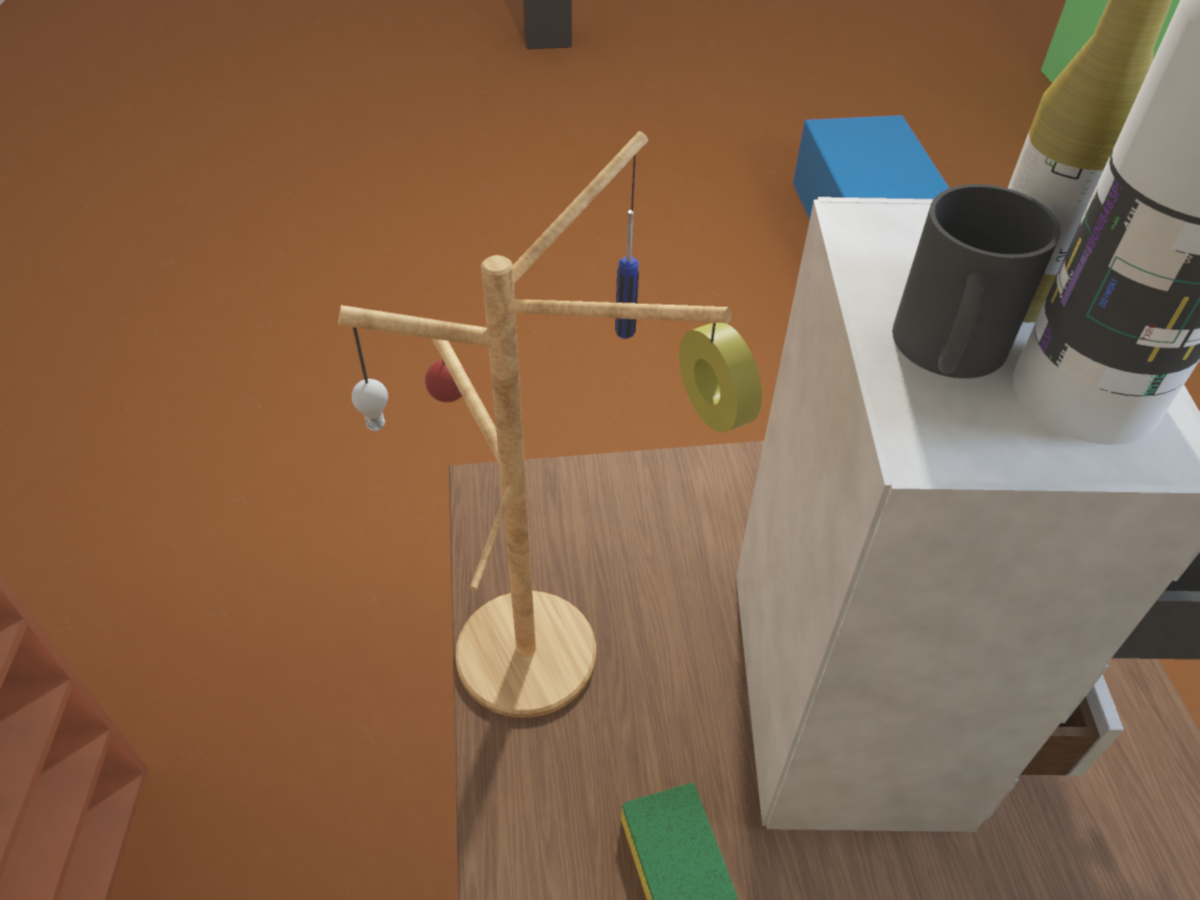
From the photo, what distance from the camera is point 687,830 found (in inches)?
34.73

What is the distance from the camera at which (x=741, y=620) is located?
106.9 centimetres

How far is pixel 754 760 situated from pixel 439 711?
99.1cm

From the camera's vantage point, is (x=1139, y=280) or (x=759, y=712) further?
(x=759, y=712)

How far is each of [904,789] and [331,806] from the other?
3.841 ft

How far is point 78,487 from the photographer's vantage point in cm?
217.7

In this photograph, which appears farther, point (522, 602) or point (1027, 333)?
point (522, 602)

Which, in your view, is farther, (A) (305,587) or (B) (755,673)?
(A) (305,587)

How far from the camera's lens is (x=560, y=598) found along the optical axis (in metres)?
1.075

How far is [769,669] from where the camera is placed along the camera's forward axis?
0.898 metres

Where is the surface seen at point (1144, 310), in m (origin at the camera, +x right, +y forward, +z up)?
(0.284, 0.507, 0.073)

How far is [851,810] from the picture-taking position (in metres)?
0.885

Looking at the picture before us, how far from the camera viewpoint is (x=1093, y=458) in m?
0.569

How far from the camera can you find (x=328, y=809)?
1.697 meters

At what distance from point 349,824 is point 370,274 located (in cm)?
154.8

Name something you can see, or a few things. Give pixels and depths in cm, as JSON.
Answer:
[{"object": "ball", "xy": [442, 383], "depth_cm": 93.0}]

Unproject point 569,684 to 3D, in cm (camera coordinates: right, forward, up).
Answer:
(-3.1, 100.2, -24.2)

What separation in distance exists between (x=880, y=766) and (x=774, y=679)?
114mm
